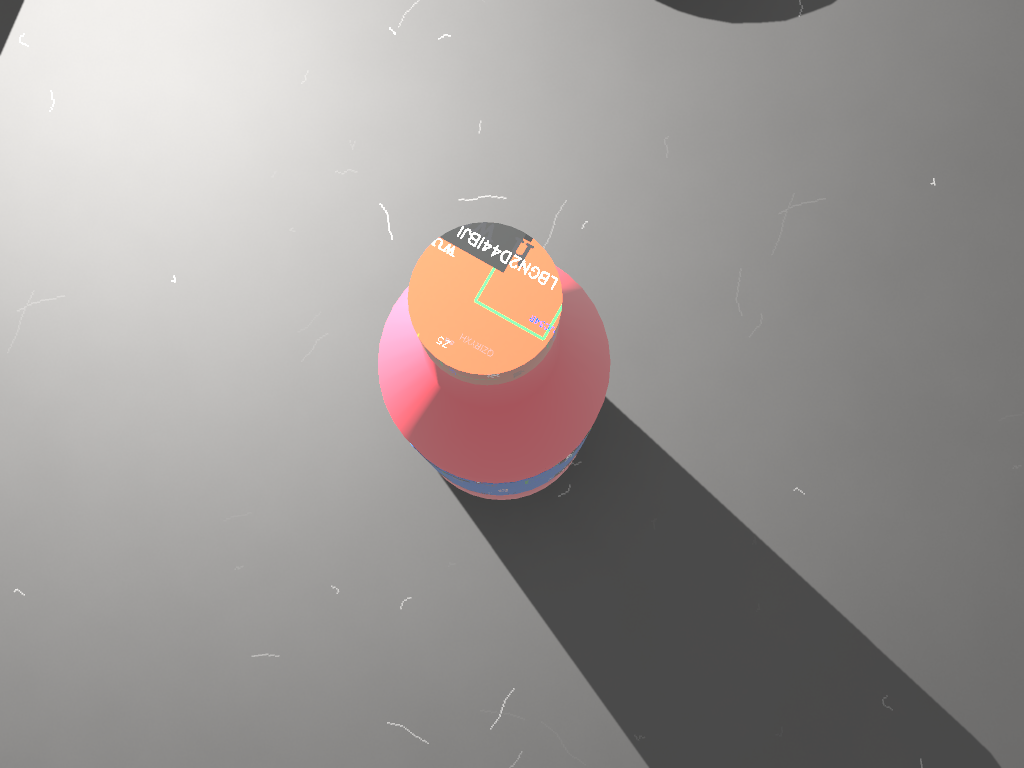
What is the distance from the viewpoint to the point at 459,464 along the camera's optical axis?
362 mm

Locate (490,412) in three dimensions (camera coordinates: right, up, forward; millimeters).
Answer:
(-5, -7, 331)

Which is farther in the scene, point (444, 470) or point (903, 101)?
point (903, 101)

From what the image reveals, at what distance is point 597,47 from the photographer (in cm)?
52.3

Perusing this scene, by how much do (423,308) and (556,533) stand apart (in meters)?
0.236

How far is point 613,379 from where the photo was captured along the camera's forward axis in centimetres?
50.9

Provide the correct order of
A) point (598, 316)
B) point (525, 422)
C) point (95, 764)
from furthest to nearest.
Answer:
point (95, 764), point (598, 316), point (525, 422)

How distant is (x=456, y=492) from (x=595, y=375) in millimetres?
156

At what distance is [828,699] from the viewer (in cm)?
49.5

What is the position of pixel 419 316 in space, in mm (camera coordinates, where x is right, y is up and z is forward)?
(-18, 13, 278)

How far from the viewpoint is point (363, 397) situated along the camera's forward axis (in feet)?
1.668

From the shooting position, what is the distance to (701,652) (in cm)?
49.7

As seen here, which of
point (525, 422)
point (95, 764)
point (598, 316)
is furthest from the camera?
point (95, 764)

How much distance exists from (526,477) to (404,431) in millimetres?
38

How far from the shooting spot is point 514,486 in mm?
413

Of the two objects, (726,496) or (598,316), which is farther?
(726,496)

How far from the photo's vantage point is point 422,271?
0.279m

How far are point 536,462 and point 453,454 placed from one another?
2.1 centimetres

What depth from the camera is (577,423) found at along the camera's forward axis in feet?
1.180

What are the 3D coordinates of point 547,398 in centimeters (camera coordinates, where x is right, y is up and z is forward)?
(0.8, -0.3, 33.7)

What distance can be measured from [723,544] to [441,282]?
0.251 meters

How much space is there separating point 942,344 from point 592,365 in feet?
0.667
